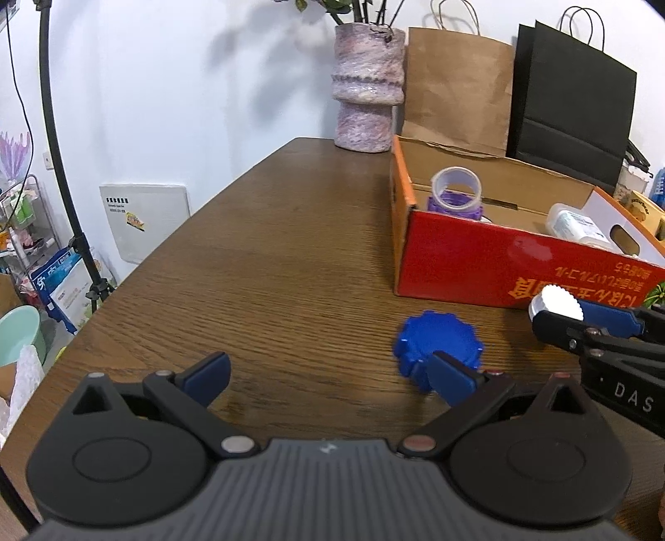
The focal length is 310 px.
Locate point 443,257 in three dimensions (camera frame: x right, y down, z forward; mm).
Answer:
(76, -14, 199)

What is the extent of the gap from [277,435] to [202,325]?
0.096 metres

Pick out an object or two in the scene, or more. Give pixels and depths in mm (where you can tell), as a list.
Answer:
- blue scalloped lid (439,346)
- black paper bag (574,100)
- black light stand (62,167)
- mottled purple vase (368,88): 457 mm
- brown paper bag (457,83): 463 mm

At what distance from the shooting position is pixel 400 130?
59.6 centimetres

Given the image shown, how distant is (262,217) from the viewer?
0.322 metres

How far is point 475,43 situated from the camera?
408 millimetres

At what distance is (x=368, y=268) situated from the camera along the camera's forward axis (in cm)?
25.8

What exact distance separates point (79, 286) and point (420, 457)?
1408 mm

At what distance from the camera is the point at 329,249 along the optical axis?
0.912 ft

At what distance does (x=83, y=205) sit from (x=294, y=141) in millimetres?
1010

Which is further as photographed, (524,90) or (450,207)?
(524,90)

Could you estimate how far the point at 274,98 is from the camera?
0.620 meters

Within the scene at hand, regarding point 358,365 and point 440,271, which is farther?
point 440,271

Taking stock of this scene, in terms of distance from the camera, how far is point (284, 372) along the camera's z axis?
6.87 inches

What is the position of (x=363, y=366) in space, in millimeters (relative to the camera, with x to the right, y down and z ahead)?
(20, 53, 180)

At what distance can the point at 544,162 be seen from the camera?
454mm

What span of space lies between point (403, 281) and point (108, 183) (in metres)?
1.114

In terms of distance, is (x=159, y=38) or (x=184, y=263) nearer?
(x=184, y=263)
